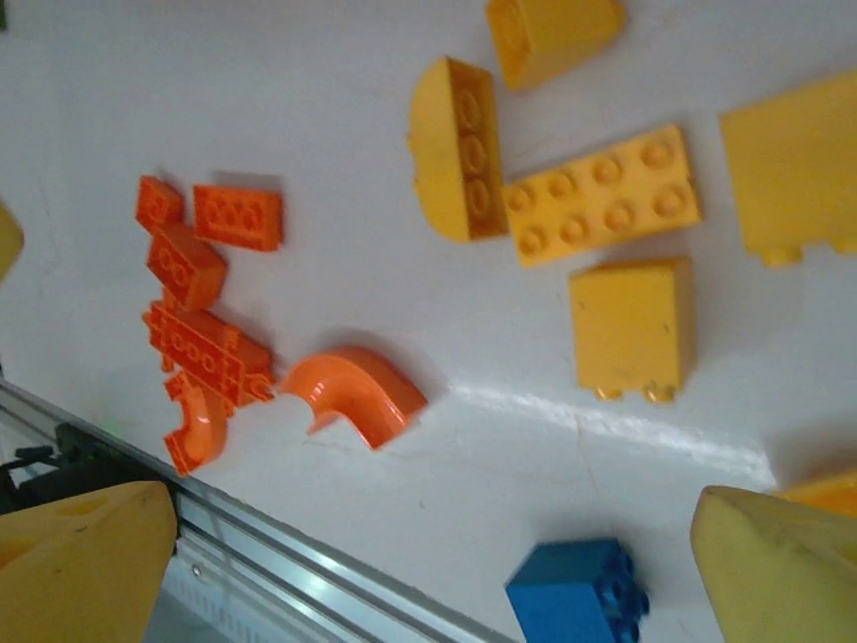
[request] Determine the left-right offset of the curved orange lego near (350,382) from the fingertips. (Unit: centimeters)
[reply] Something like 4.1 cm left.
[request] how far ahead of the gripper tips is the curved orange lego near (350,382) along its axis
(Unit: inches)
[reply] Approximately 6.0 in.
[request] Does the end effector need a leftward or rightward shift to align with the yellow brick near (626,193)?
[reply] It's right for the yellow brick near (626,193).
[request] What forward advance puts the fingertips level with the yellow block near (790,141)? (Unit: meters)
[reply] 0.066 m in the pointing direction.
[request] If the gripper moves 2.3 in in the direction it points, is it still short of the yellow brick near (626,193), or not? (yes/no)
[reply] Yes.
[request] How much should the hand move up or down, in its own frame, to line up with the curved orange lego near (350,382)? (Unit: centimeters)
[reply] The gripper should go 7.4 cm down.
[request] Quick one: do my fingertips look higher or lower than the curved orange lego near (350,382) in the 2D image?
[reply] The fingertips are lower in the 2D image.
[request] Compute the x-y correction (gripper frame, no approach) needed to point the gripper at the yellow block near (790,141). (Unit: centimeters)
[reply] Move the gripper 8.8 cm right and 5.4 cm up.
